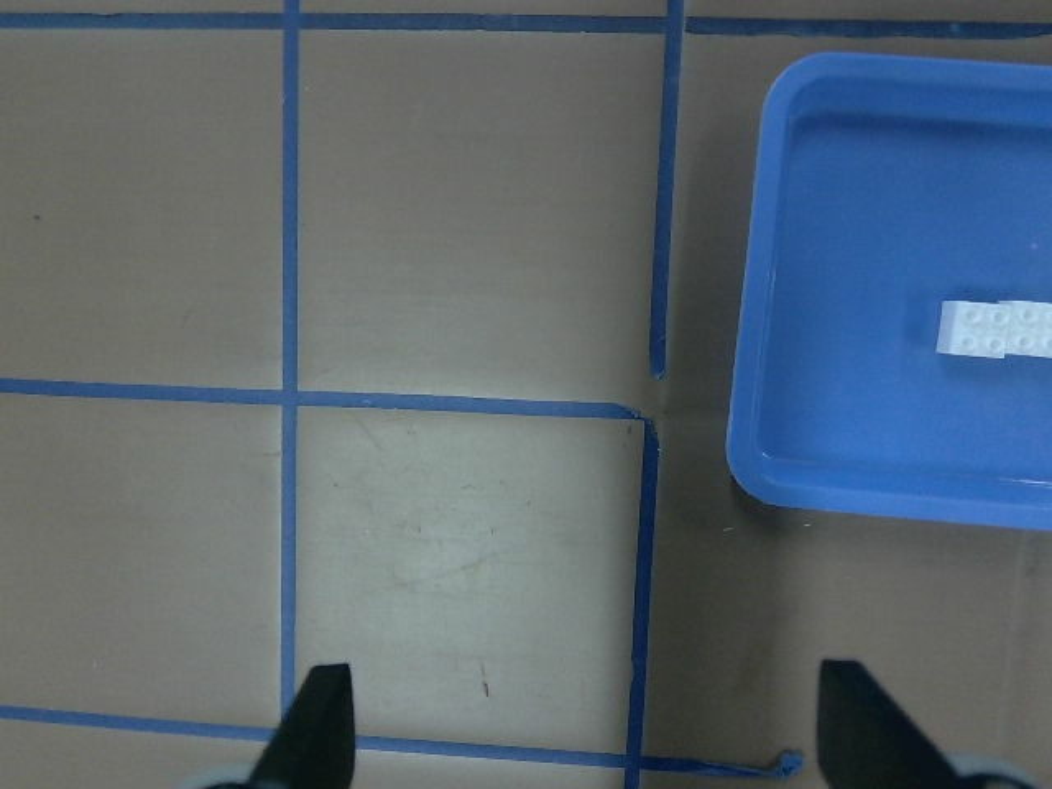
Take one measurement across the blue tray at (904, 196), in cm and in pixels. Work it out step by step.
True size ≈ 26.4 cm
Opposite edges: (887, 513), (917, 59)
Size in the image = √((917 - 887)² + (513 - 59)²) = 455 px
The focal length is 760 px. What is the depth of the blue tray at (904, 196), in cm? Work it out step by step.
Distance = focal length · true size / size in the image = 760 · 26.4 / 455 = 44.1 cm
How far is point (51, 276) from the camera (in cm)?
51.4
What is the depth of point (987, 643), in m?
0.49
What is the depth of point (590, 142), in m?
0.48
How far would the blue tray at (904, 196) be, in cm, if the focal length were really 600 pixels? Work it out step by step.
Distance = focal length · true size / size in the image = 600 · 26.4 / 455 = 34.8 cm
